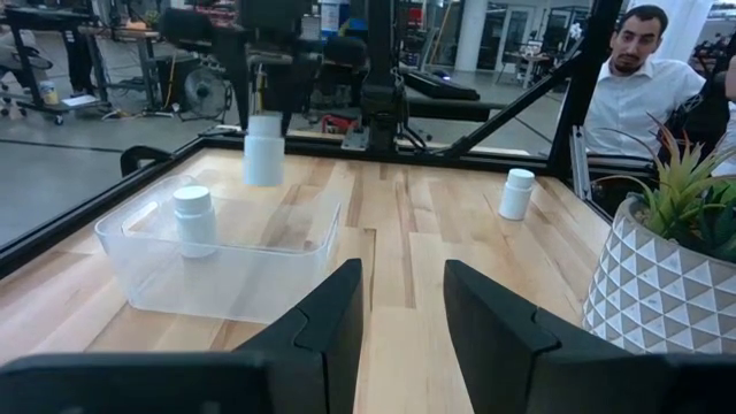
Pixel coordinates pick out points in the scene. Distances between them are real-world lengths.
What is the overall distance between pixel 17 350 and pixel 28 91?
146.08 inches

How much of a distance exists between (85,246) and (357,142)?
0.476 metres

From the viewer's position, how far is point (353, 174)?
65.0cm

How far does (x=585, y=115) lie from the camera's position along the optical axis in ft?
2.238

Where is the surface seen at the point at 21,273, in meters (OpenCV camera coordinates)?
(-0.353, 0.063, 0.372)

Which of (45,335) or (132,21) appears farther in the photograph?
(132,21)

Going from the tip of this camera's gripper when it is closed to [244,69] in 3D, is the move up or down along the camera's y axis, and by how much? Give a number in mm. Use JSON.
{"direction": "up", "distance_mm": 149}

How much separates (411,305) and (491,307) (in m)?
0.310

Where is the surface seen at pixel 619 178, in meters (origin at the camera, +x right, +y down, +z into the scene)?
(0.492, -0.063, 0.732)

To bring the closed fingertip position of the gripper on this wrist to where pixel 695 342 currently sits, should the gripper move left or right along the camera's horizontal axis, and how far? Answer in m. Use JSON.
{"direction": "right", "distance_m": 0.232}

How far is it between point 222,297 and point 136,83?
3.553 metres

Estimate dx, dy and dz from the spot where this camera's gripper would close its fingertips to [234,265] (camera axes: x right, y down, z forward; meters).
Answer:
(-0.123, 0.026, 0.197)

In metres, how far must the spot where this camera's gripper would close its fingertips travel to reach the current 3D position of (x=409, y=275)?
0.315

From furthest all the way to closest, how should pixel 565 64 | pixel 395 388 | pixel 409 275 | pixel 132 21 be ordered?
pixel 132 21, pixel 565 64, pixel 409 275, pixel 395 388

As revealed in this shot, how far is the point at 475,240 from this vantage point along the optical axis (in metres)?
0.495

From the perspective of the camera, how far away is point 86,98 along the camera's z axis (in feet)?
9.861

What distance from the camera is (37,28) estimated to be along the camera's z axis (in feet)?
8.805

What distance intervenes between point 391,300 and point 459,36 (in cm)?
379.6

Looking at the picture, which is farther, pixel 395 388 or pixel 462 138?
pixel 462 138

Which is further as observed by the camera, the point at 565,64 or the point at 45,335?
the point at 565,64

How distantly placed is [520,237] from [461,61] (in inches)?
143.41

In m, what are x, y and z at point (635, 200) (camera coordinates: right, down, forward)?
(0.225, -0.008, 0.315)

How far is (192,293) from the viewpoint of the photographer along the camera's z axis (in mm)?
325

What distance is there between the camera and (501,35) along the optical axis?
3.600 metres

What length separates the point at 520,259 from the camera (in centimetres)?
46.5

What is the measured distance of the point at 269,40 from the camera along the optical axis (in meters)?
0.337

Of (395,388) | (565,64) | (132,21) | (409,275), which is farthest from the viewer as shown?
(132,21)
